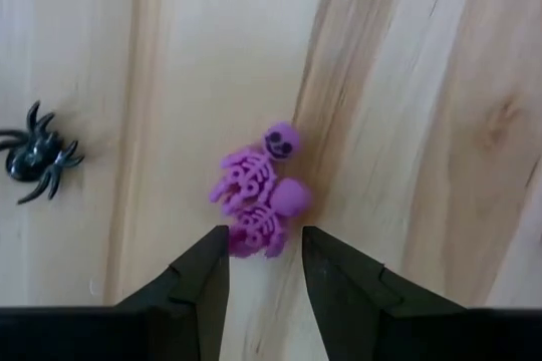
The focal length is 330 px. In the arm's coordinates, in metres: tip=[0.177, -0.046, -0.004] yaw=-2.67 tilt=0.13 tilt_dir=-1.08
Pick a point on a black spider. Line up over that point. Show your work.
Black spider: at (32, 155)
Spot straight below the gripper: (267, 240)
Error right in the picture ≈ -0.078 m
Error up in the picture ≈ 0.028 m
Picture right, in the arm's axes = (cos(yaw), sin(yaw)) = (cos(-2.67), sin(-2.67)) = (-0.891, -0.454)
Picture up, in the arm's axes = (-sin(yaw), cos(yaw)) = (0.454, -0.891)
Move = error right · picture right + error up · picture up = -0.078 · (-0.891, -0.454) + 0.028 · (0.454, -0.891) = (0.082, 0.010) m
New position = tip + move = (0.177, -0.046) + (0.082, 0.010) = (0.259, -0.036) m
Length of the move = √(0.082² + 0.010²) = 0.083 m
Lined up before moving (within 0.02 m)? 0.083 ≥ 0.02, so no
